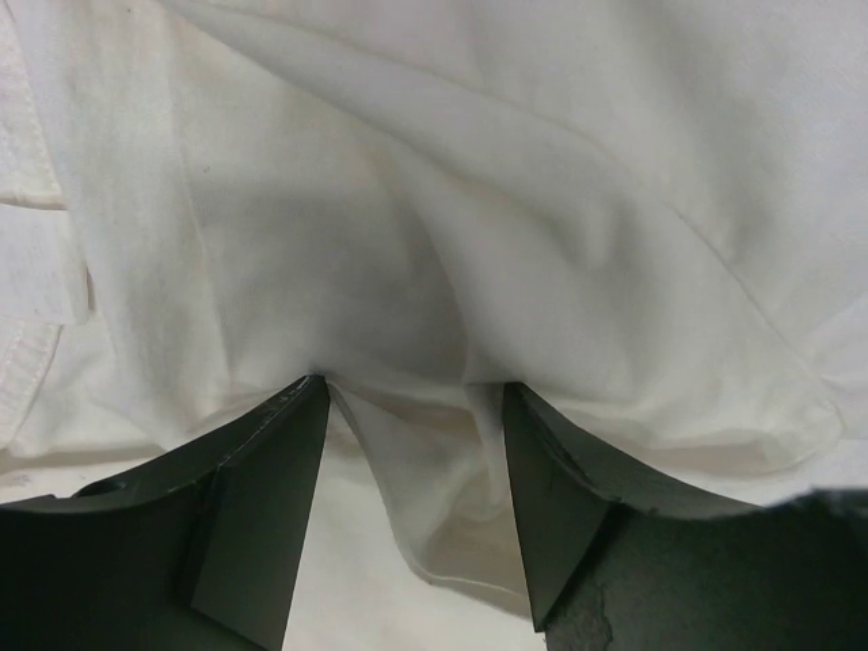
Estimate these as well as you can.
The cream-white shirt at column 448, row 273 lies roughly 0.04 meters from the fingertips.
